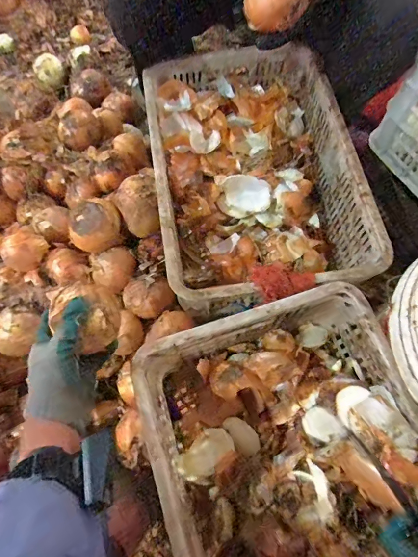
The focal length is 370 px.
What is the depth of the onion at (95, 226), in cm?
71.9
